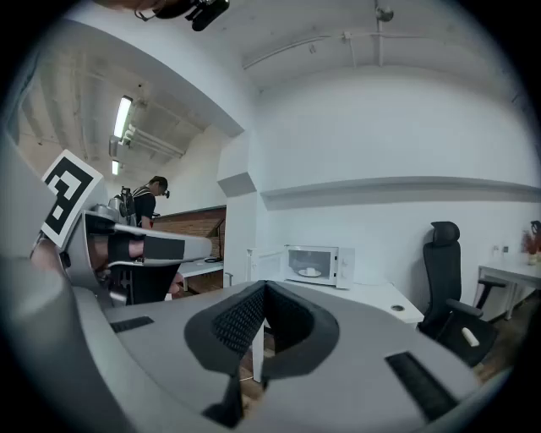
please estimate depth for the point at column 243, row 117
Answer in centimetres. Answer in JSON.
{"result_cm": 114.1}
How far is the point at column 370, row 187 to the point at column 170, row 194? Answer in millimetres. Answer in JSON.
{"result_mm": 3429}
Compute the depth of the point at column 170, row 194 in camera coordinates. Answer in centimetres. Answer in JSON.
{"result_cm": 241.8}
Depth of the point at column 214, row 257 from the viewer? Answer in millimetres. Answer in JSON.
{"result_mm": 1583}
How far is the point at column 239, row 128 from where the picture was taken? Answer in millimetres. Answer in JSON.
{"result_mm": 1133}
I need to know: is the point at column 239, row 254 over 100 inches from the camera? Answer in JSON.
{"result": false}
